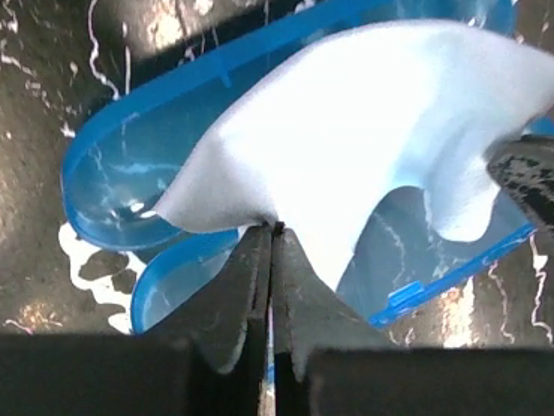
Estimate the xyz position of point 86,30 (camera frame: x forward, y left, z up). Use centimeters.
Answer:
(18.0, 6.0, 5.6)

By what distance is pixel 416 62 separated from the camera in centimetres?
15.6

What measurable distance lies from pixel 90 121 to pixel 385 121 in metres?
0.094

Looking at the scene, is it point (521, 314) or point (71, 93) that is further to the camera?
point (521, 314)

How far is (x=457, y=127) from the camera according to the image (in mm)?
169

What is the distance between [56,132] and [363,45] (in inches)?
4.10

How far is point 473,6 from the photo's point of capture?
20.2cm

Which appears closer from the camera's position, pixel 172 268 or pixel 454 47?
pixel 454 47

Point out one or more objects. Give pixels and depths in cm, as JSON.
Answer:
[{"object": "pale cloth", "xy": [381, 115], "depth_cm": 16.2}, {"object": "open blue case", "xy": [119, 175], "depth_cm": 19.6}]

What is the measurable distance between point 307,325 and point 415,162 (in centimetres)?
10.5

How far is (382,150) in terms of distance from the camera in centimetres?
16.9

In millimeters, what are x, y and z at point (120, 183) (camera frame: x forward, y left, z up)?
(197, 53, 8)

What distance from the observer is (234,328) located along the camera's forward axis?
0.085 metres

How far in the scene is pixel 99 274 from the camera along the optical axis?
0.211 meters

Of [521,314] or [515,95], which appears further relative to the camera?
[521,314]

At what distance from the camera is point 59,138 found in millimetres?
190

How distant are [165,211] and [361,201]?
0.207 feet

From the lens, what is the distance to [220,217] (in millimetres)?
139
